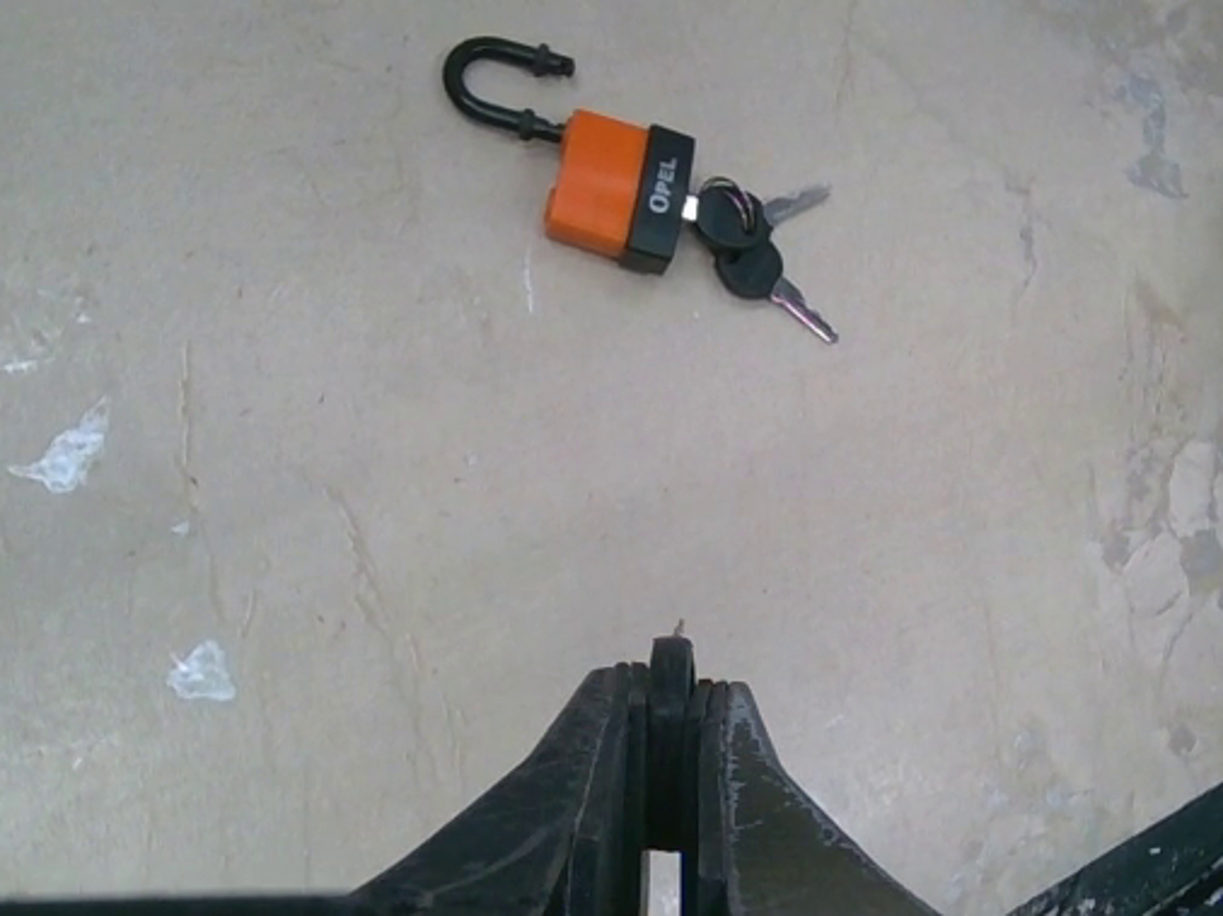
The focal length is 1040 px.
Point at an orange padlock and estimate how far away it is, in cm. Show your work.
Pixel: (627, 165)
Opposite edges: (445, 72), (679, 226)
Apparent size = sqrt((679 - 445)**2 + (226 - 72)**2) = 280 px
Actual size ~ 9.0 cm
Distance = focal length * actual size / apparent size = 1040 * 9.0 / 280 = 33.4 cm
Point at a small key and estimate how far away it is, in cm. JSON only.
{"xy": [748, 269], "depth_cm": 35.9}
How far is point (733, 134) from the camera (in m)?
0.374
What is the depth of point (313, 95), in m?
0.320
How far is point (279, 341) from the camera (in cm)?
30.8
